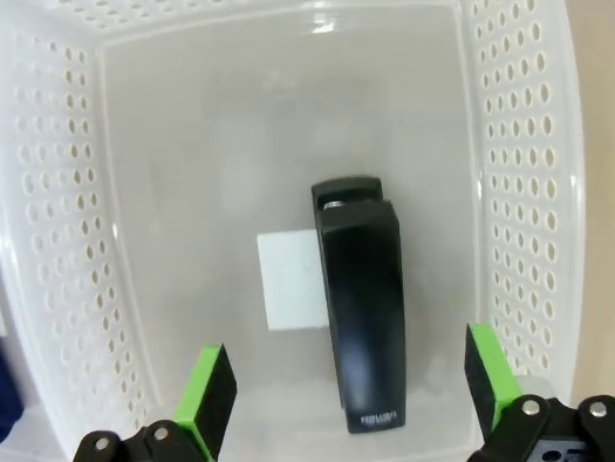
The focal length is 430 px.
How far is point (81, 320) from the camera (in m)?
0.171
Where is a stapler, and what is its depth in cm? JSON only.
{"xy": [360, 305], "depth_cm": 15.4}
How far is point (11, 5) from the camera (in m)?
0.121
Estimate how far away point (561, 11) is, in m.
0.117
